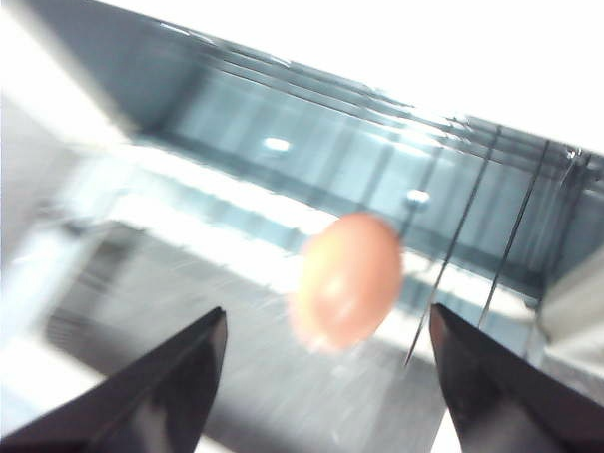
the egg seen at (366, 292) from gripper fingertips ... 7.8 centimeters
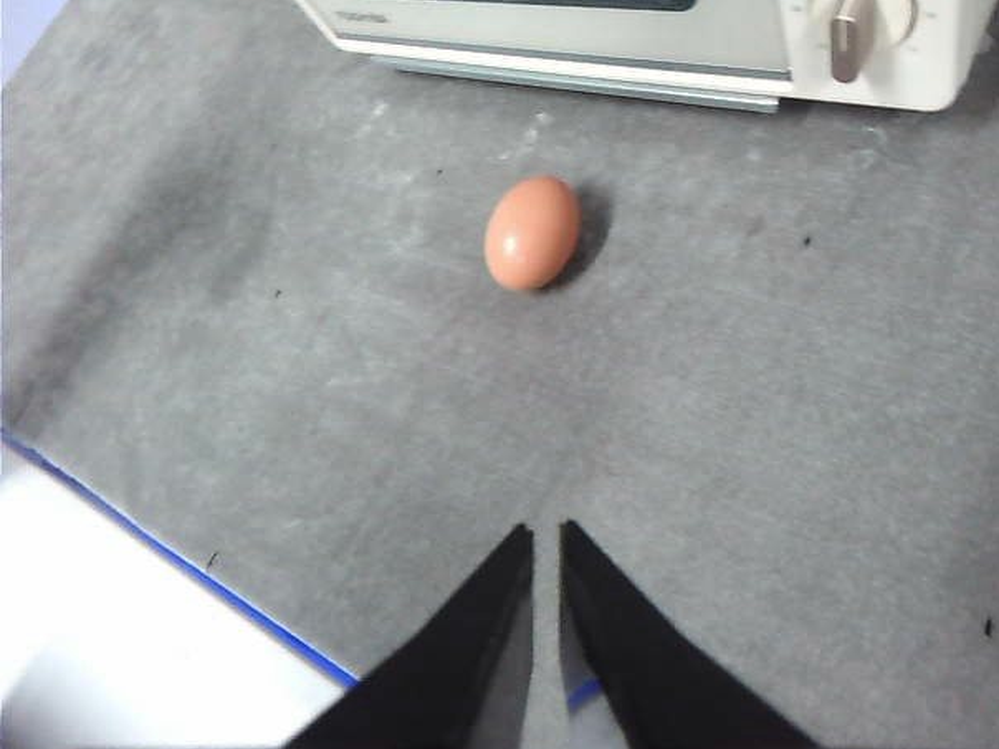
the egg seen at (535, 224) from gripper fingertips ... 24.4 centimeters
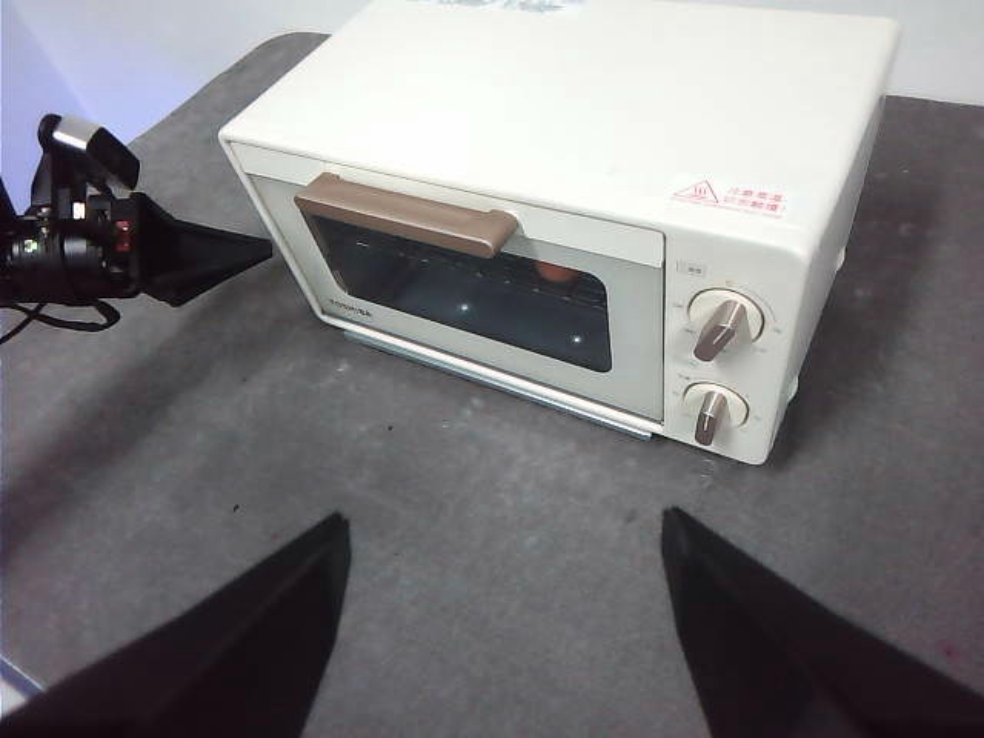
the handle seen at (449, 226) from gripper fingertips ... 26.0 centimeters
